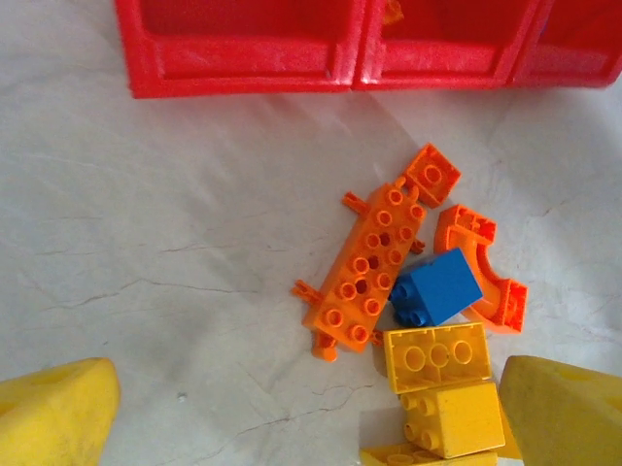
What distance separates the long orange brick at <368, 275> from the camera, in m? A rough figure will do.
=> 0.21
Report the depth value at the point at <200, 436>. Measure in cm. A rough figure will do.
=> 18
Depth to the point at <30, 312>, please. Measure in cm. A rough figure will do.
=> 17
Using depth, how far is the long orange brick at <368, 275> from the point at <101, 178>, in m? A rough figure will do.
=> 0.15
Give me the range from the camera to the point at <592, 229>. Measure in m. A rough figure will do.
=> 0.30
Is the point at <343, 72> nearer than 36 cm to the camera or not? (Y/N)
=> Y
